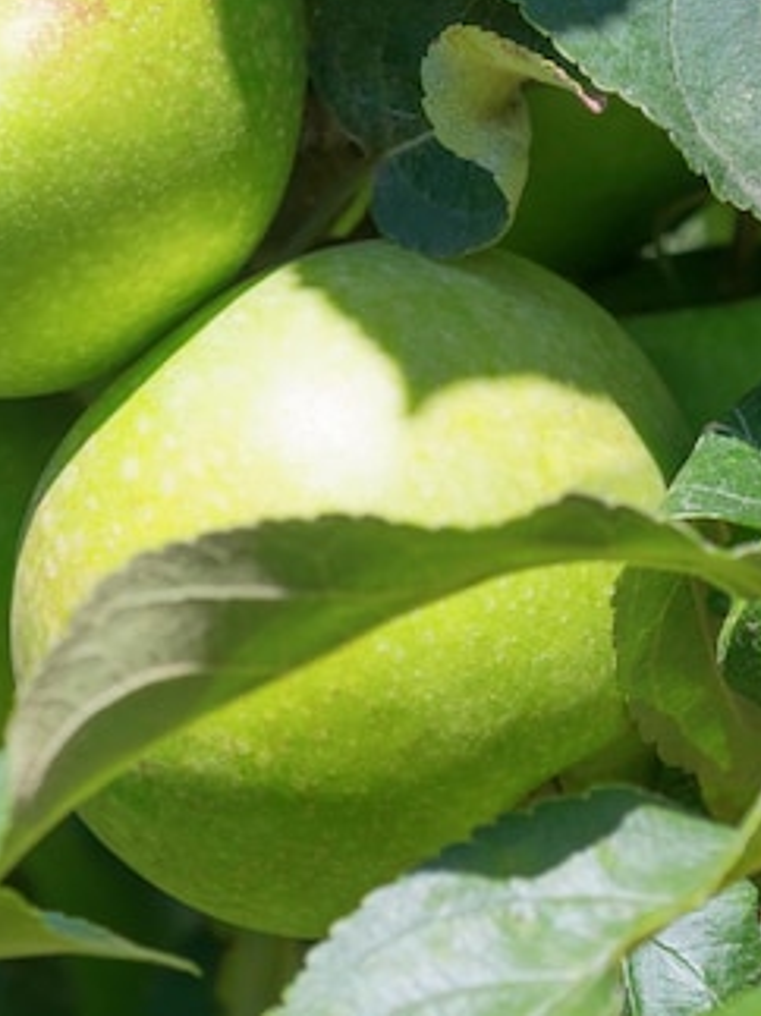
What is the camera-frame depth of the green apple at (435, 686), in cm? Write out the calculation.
Edges: (317, 250), (317, 936)
Physical size across the view: about 7.0 cm
Apparent size = 936 - 250 = 686 px
Focal length: about 6630 px
Depth = focal length * physical size / apparent size = 6630 * 7.0 / 686 = 67.7 cm
